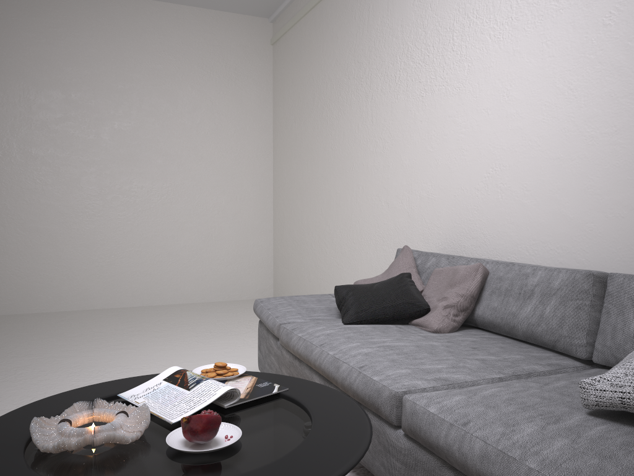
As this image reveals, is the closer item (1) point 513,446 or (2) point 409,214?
(1) point 513,446

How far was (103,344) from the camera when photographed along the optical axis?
407cm

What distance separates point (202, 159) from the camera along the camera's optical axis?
6025mm

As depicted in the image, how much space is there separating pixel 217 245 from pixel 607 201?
457 centimetres

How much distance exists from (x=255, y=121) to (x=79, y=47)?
6.24 feet

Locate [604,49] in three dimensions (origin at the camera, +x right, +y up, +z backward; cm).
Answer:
(111, 79, -230)

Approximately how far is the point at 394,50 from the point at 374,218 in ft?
3.96

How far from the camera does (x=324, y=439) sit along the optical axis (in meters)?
1.24

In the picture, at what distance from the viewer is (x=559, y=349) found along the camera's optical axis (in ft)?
6.74

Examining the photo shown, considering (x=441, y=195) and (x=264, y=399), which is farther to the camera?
(x=441, y=195)

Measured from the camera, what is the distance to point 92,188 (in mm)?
5575

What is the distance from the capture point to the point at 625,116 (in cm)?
221

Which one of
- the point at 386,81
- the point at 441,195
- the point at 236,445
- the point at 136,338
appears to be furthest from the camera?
the point at 136,338

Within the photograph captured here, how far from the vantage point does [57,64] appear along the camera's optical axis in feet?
17.7

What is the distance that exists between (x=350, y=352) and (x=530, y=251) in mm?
1163

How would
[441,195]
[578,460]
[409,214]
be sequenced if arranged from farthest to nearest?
1. [409,214]
2. [441,195]
3. [578,460]

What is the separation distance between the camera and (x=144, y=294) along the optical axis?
19.1ft

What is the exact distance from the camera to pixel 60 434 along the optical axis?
3.94ft

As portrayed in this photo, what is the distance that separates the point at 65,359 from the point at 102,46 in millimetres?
3388

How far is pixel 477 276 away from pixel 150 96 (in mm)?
4545

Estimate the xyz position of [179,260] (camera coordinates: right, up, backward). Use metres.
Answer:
(-1.73, -0.23, -5.96)

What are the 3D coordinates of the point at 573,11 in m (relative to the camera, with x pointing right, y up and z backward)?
(1.04, 1.01, -2.44)
